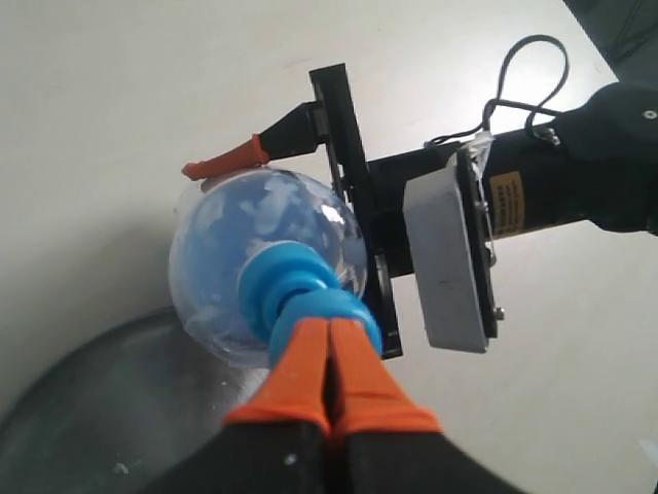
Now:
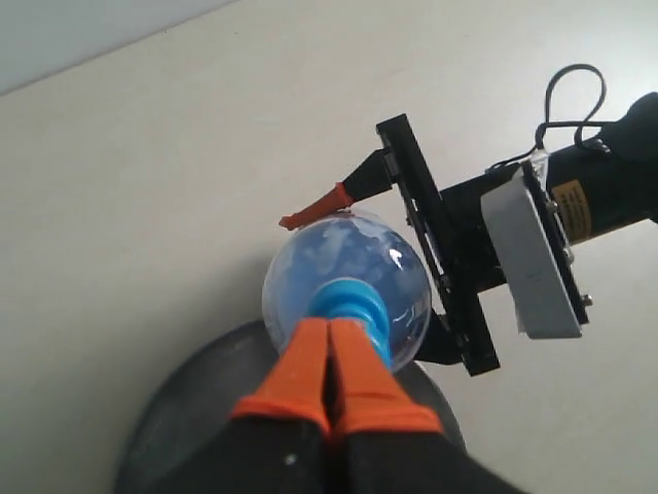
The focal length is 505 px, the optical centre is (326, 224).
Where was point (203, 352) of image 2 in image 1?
[78, 365]
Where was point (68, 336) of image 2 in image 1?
out of view
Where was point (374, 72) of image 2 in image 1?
[290, 48]
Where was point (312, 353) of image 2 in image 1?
on the gripper
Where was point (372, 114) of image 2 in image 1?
[287, 94]
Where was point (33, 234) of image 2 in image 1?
out of view
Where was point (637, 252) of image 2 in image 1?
[540, 249]
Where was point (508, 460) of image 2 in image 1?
hidden
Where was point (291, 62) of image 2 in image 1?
[196, 26]
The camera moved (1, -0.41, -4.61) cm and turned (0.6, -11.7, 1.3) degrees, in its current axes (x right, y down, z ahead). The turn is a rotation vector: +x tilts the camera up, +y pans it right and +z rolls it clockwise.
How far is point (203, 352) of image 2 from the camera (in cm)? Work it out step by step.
Match in image 1: (78, 365)
Lens distortion: small
With the camera's turn undone = (78, 365) rotated by (-0.6, 11.7, -1.3) degrees = (198, 364)
Parallax in y = 364 - 352 = 12 px
Pixels from centre = 364 - 224 = 140 px
Depth = (focal length * move down - pixels from centre * move ahead) / parallax = (505 * (-0.41) - 140 * (-4.61)) / 12 = (-207.05 - (-645.4)) / 12 = 438.35 / 12 = 36.5 cm
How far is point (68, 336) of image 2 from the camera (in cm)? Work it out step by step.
Match in image 1: out of view, so can't triangulate
Depth by eye: about 36.6 cm
